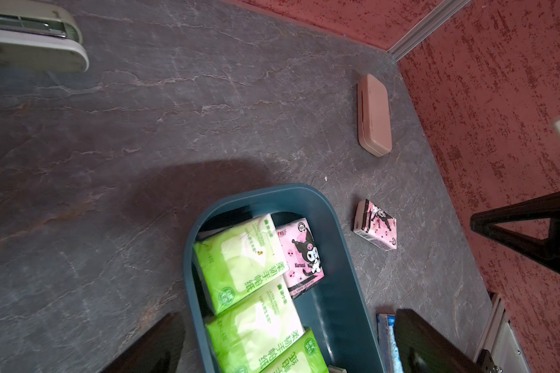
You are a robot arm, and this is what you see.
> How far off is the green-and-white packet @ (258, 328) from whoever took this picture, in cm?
about 17.7 cm
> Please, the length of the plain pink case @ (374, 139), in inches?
about 6.6 in
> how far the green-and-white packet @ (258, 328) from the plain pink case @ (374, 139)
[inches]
about 14.2 in
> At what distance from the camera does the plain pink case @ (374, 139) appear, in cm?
about 41.7 cm
